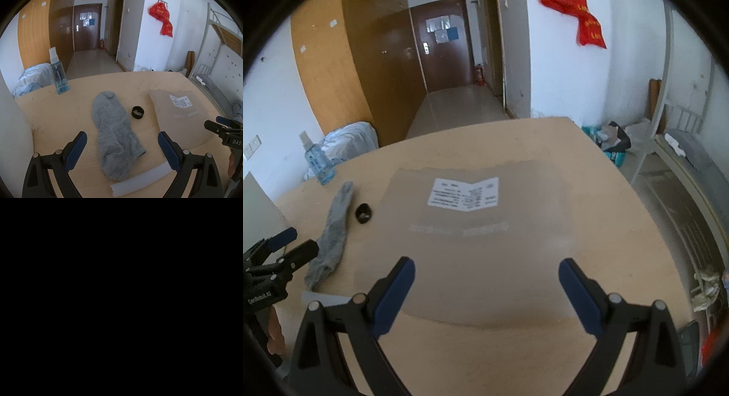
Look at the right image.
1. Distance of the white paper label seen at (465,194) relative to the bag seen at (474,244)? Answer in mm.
About 64 mm.
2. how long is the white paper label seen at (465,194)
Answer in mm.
About 77 mm.
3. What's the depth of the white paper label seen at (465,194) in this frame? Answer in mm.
About 210 mm.
